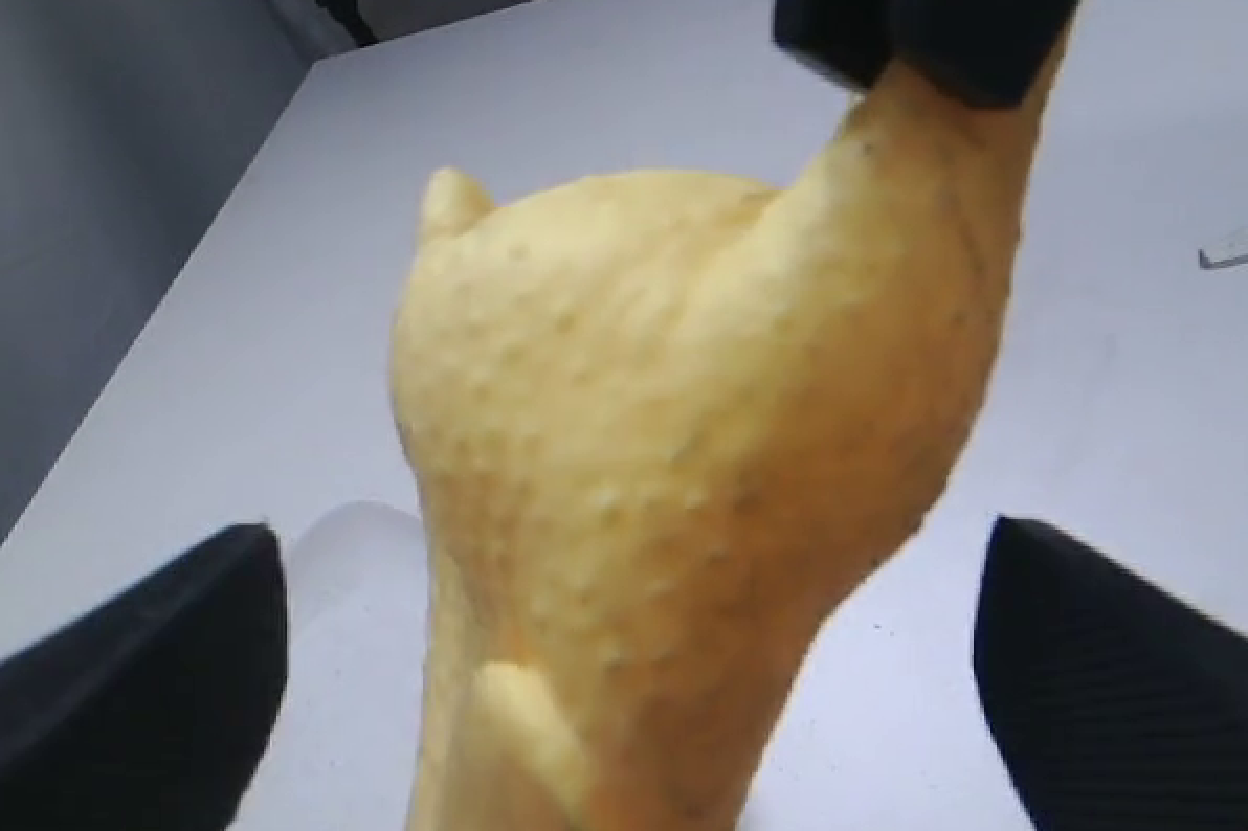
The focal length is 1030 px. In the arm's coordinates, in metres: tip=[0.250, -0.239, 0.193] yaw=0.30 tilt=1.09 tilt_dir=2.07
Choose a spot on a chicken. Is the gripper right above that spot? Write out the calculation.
Chicken: pixel (671, 536)
Going straight down, the gripper lands at: (638, 636)
Error right in the image ≈ 0.015 m
Error up in the image ≈ -0.007 m (as if seen from straight overhead; perspective puts the point's pixel above the landing spot)
Image right, in the arm's axes = (cos(yaw), sin(yaw)) = (cos(0.30), sin(0.30)) = (0.955, 0.296)
Image up, in the arm's axes = (-sin(yaw), cos(yaw)) = (-0.296, 0.955)
Move = error right * image right + error up * image up = 0.015 * (0.955, 0.296) + (-0.007) * (-0.296, 0.955) = (0.016, -0.002) m
Goal = tip + move = (0.250, -0.239) + (0.016, -0.002) = (0.266, -0.241) m
Length of the move = sqrt(0.016^2 + (-0.002)^2) = 0.016 m
Lined up (within 0.02 m)? 0.016 < 0.02, so yes
